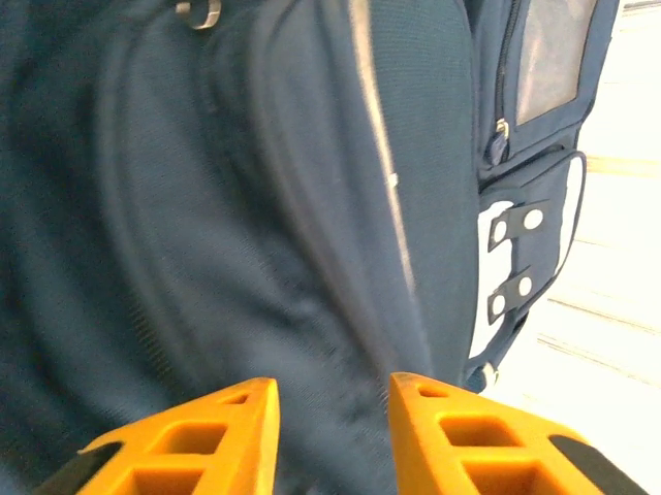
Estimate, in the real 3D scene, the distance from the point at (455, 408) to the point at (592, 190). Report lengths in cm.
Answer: 66.9
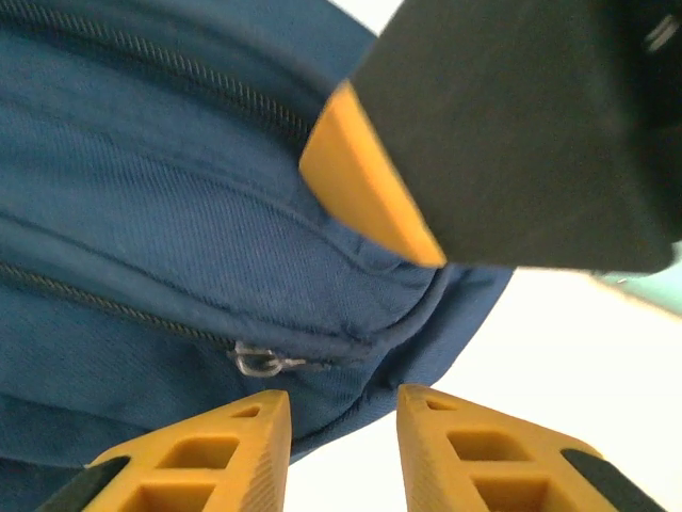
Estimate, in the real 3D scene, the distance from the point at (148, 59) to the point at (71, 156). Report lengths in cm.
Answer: 2.8
